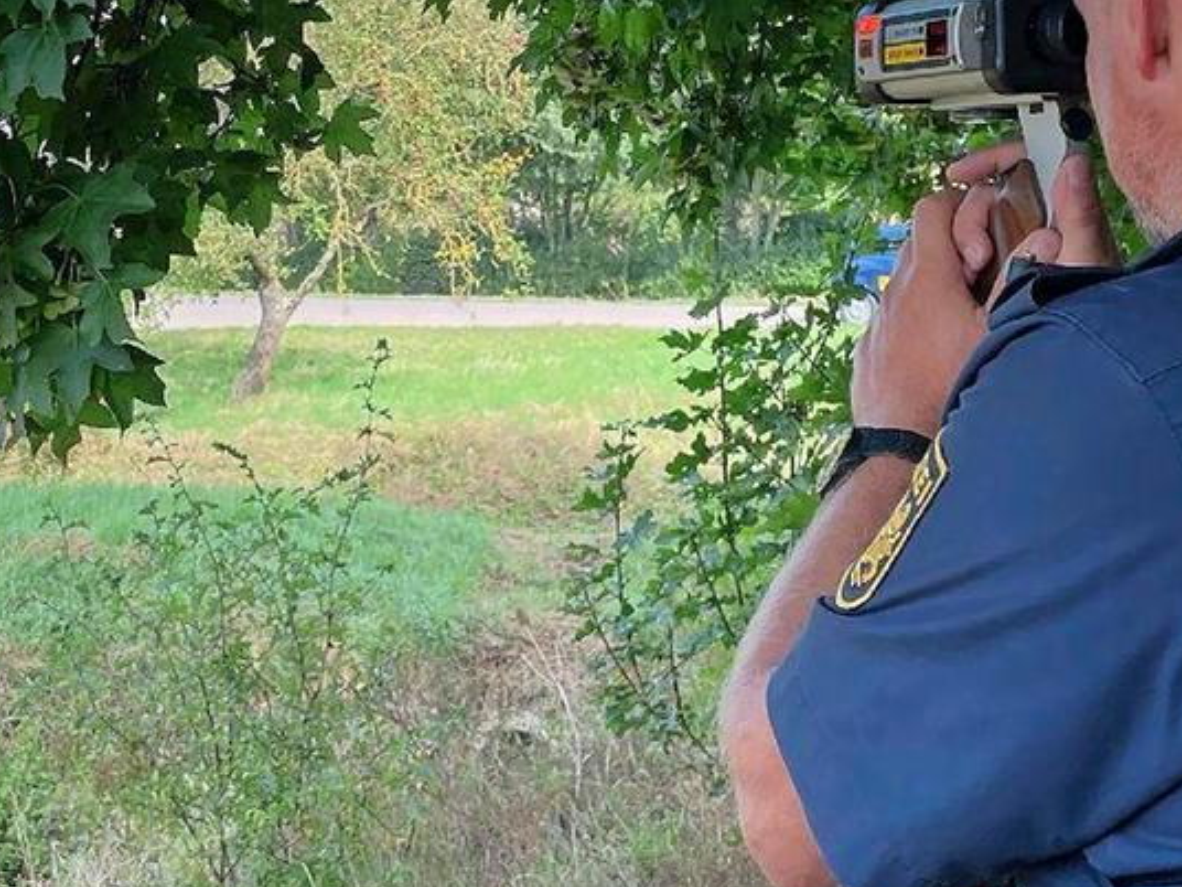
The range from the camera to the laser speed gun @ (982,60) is 5.3 feet.
